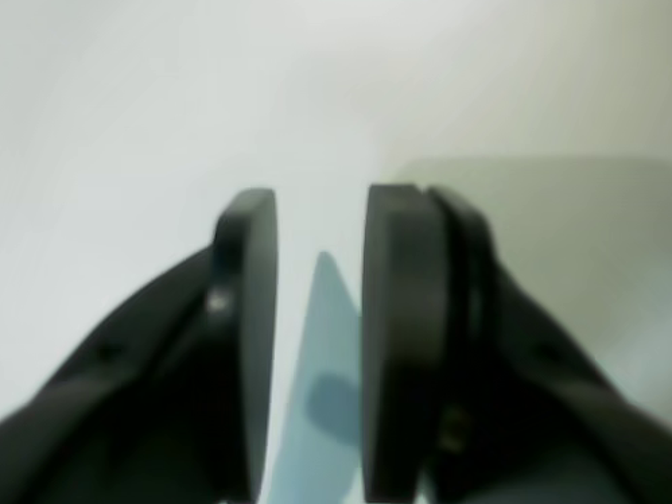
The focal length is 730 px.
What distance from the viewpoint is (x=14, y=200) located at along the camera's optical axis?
15.5 centimetres

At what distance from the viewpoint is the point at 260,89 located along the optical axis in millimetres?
141

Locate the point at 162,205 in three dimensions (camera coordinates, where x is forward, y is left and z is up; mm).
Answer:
(147, 34, 9)

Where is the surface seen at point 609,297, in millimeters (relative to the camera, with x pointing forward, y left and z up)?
(130, -49, -8)

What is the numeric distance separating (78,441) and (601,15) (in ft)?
0.35

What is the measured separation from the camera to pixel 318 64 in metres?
0.14

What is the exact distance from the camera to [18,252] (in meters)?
0.16

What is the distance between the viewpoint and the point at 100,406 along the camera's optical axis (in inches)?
2.97

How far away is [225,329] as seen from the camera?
0.288ft

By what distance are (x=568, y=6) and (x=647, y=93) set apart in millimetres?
20

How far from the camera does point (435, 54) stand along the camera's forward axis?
5.25 inches

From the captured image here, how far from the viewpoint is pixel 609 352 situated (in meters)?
0.13

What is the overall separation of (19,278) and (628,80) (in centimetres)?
12.6

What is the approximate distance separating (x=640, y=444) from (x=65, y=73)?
0.419 feet

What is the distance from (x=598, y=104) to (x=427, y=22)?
1.32 inches

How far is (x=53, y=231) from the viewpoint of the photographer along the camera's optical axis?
0.15 meters

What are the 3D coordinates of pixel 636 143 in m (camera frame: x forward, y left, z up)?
(0.127, -0.052, 0.019)

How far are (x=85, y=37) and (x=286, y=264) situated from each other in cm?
6.0

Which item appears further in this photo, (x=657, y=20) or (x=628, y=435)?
(x=657, y=20)
